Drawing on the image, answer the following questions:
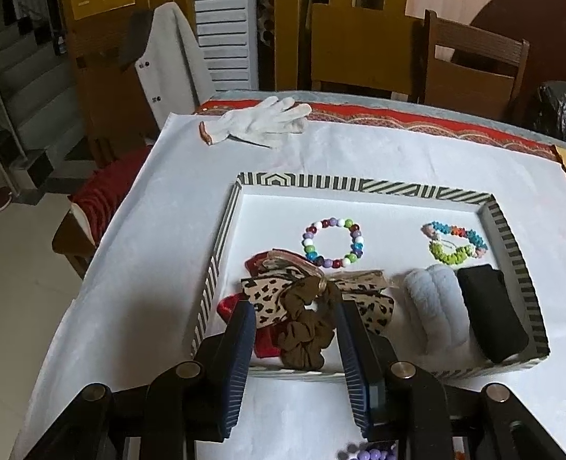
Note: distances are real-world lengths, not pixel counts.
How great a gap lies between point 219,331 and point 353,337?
0.688 ft

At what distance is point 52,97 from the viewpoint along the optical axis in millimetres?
1899

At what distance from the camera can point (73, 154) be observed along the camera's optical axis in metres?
1.856

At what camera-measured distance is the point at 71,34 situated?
75.6 cm

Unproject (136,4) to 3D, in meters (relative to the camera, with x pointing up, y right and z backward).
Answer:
(0.728, -0.489, -0.770)

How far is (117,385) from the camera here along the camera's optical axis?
0.240 m

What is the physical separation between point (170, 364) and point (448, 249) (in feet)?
1.059

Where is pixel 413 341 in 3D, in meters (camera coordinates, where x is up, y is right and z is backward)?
(-0.105, 0.121, -0.269)

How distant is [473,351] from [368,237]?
0.172 m

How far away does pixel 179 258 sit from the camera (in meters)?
0.338

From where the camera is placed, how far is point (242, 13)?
34.78 inches

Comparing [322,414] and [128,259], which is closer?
[322,414]

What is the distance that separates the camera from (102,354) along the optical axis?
260 mm

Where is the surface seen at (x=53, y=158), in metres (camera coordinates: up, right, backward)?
(0.488, -1.594, -1.756)

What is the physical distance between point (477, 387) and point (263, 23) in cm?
125.1

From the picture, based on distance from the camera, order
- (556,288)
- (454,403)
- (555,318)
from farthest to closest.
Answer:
(556,288)
(555,318)
(454,403)

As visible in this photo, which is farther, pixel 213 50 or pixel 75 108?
pixel 75 108

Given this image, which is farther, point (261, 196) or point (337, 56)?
point (337, 56)

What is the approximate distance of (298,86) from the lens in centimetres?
108.4

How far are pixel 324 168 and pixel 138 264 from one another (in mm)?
275

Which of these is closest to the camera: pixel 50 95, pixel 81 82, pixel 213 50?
pixel 81 82

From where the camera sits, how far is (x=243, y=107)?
22.21 inches

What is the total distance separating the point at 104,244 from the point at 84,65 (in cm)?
86.0
